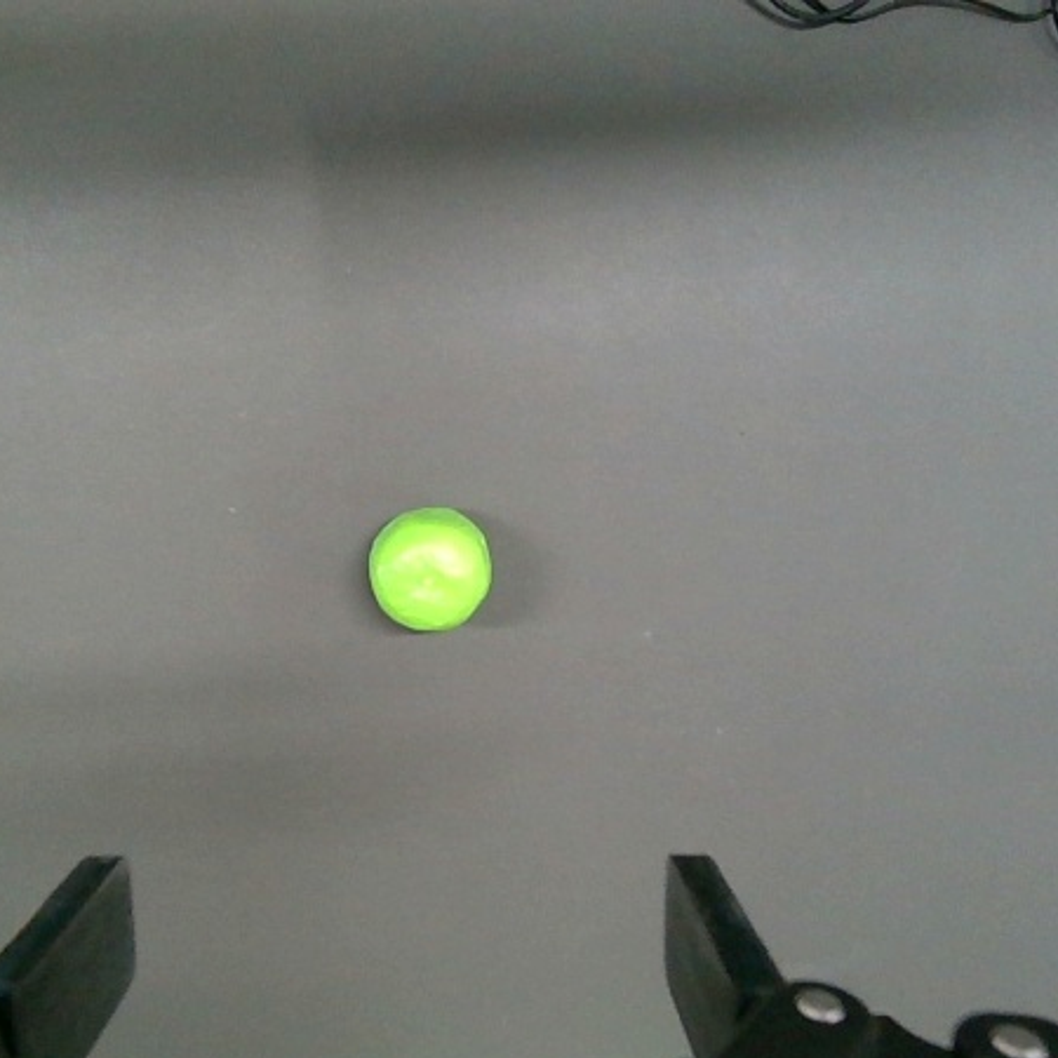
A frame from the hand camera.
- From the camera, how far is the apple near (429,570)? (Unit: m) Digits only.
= 0.547
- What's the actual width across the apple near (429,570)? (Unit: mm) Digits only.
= 77
